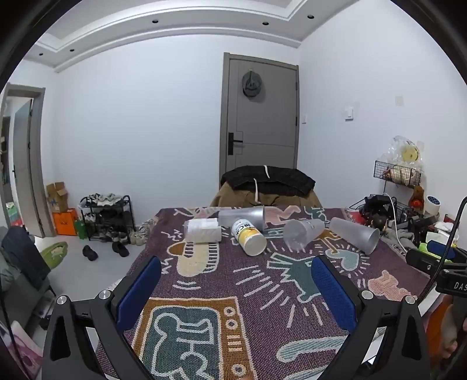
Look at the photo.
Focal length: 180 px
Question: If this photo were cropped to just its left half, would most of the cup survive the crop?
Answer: no

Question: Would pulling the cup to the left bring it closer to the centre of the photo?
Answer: yes

